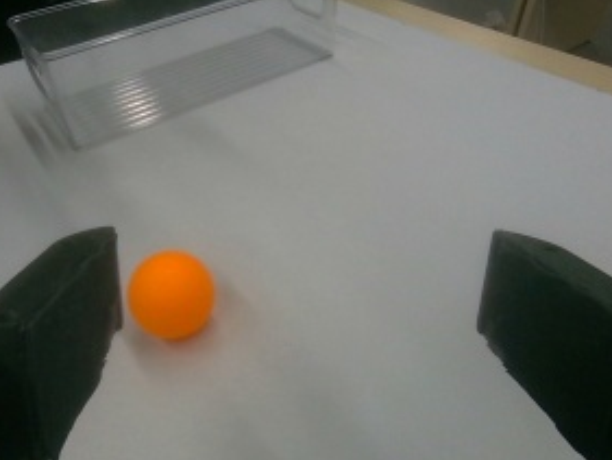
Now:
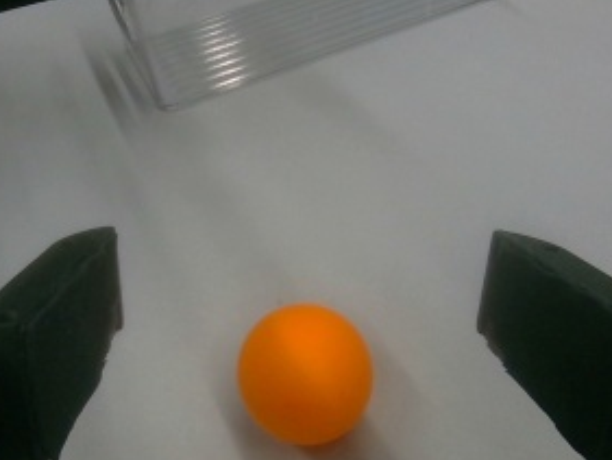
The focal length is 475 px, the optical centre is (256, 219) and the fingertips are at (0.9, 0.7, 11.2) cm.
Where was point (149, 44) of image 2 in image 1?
[63, 102]
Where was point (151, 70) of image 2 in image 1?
[66, 121]
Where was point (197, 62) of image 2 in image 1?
[102, 114]
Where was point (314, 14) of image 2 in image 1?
[194, 75]
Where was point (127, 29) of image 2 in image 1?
[45, 91]
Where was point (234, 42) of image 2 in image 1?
[131, 98]
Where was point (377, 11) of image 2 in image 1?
[241, 72]
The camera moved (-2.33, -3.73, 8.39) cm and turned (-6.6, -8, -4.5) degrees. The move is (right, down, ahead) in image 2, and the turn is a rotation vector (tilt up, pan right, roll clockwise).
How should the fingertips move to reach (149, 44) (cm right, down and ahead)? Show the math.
Same point in image 1: (63, 102)
Lens distortion: small
Corrected for the turn = (63, 102) rotated by (6.6, 8, 4.5) degrees = (143, 36)
Disparity in y = 36 - 44 = -8 px, too small to triangulate
Depth ~ 24.5 cm
Right of the camera = (x - centre x) * depth / focal length = (149 - 256) * 24.5 / 475 = -5.5 cm
Down from the camera = (y - centre y) * depth / focal length = (44 - 219) * 24.5 / 475 = -9.0 cm
Offset = (right, down, depth) - fingertips = (-5.5, -9.0, 24.5) - (0.9, 0.7, 11.2) = (-6.4, -9.7, 13.3) cm
Would the fingertips close on that exact spot? no
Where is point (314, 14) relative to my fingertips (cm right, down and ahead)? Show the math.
Same point in image 1: (194, 75)
Lens distortion: small
Corrected for the turn = (194, 75) rotated by (6.6, 8, 4.5) degrees = (274, 12)
Disparity in x = 274 - 314 = -40 px
Pixels from centre = 274 - 256 = 18 px
Depth = (focal length * move right - pixels from centre * move ahead) / disparity = (475 * (-2.33) - 18 * 8.39) / (-40) = (-1106.75 - 151.02) / (-40) = -1257.77 / (-40) = 31.4 cm
Right of the camera = (x - centre x) * depth / focal length = (314 - 256) * 31.4 / 475 = 3.8 cm
Down from the camera = (y - centre y) * depth / focal length = (14 - 219) * 31.4 / 475 = -13.6 cm
Offset = (right, down, depth) - fingertips = (3.8, -13.6, 31.4) - (0.9, 0.7, 11.2) = (2.9, -14.3, 20.2) cm
Would the fingertips close on that exact spot? no
